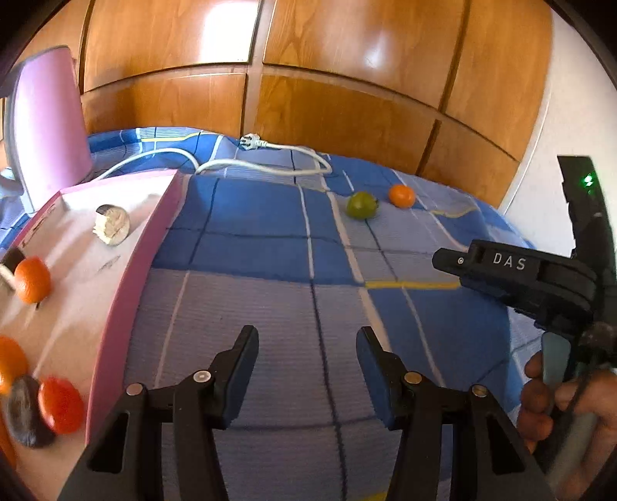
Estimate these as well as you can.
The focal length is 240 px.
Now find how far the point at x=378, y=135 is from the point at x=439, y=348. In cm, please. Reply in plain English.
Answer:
The distance from the point at x=439, y=348 to the point at x=378, y=135 is 41.9 cm.
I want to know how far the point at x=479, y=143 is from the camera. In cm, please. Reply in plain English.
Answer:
The point at x=479, y=143 has a depth from the camera of 41.6 cm.
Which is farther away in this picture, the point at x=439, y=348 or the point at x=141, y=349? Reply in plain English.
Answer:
Looking at the point at x=439, y=348 and the point at x=141, y=349, the one further back is the point at x=439, y=348.
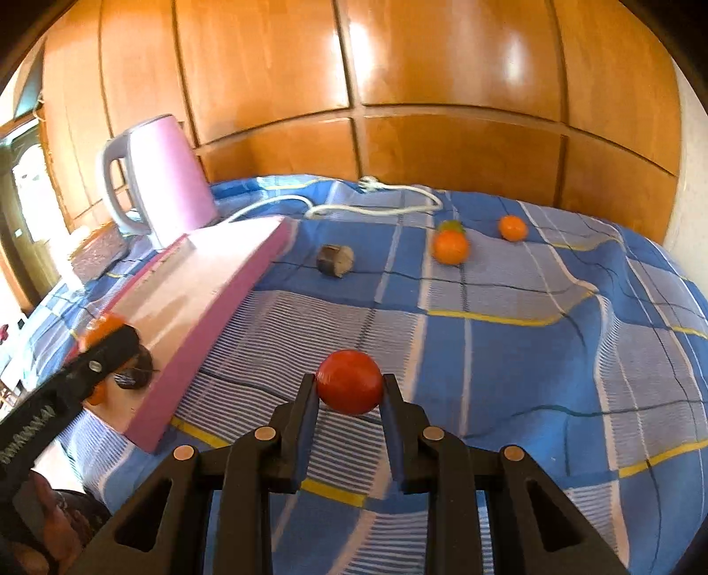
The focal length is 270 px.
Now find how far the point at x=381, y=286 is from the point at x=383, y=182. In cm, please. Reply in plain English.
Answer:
The distance from the point at x=383, y=182 to the point at x=381, y=286 is 30.9 cm.
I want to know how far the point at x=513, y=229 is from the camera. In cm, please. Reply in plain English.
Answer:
The point at x=513, y=229 has a depth from the camera of 28.2 cm.
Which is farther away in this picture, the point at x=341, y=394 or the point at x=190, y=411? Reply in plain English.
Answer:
Looking at the point at x=341, y=394 and the point at x=190, y=411, the one further back is the point at x=190, y=411.
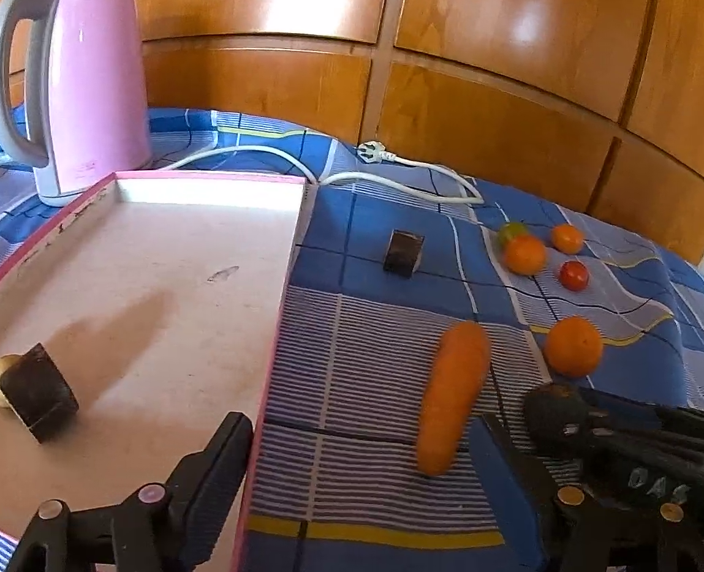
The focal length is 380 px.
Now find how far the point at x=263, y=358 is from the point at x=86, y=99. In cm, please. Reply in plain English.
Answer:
The distance from the point at x=86, y=99 to the point at x=263, y=358 is 30.3 cm.
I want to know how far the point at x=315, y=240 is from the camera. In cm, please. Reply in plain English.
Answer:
The point at x=315, y=240 has a depth from the camera of 29.0 cm.
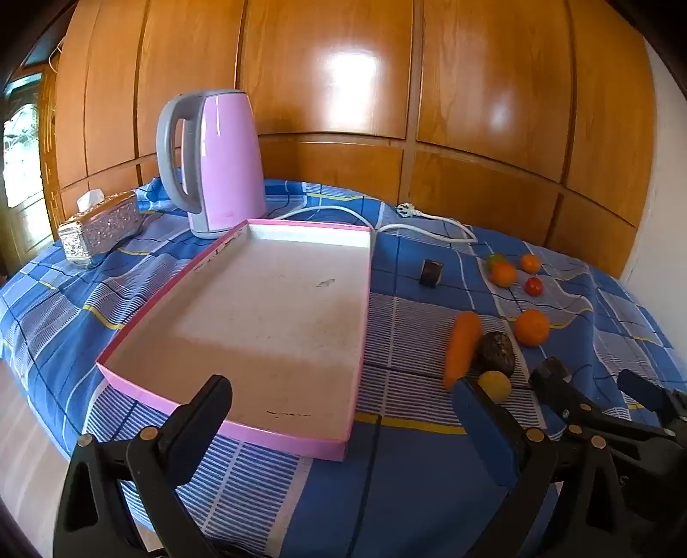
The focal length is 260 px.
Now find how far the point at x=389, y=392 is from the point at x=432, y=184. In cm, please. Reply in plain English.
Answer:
The distance from the point at x=432, y=184 to the point at x=389, y=392 is 47.1 cm.
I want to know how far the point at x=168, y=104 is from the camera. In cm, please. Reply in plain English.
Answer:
The point at x=168, y=104 has a depth from the camera of 22.0 cm.
